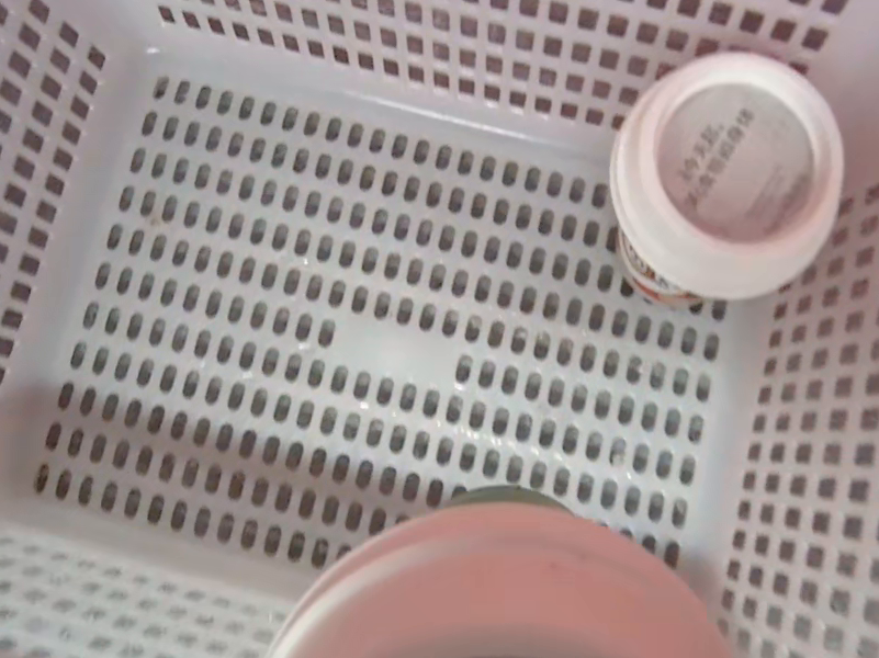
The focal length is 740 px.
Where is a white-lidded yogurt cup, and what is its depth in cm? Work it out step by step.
Position in the image: (728, 145)
Edges: (610, 190), (841, 164)
Span in the image = √((841 − 610)² + (190 − 164)²) = 232 px
Actual span ≈ 6.9 cm
Depth = focal length × actual span ÷ span in the image = 740 × 6.9 ÷ 232 = 22.0 cm
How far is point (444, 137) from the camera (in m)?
0.310
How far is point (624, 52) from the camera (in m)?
0.263
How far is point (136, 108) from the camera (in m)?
0.312
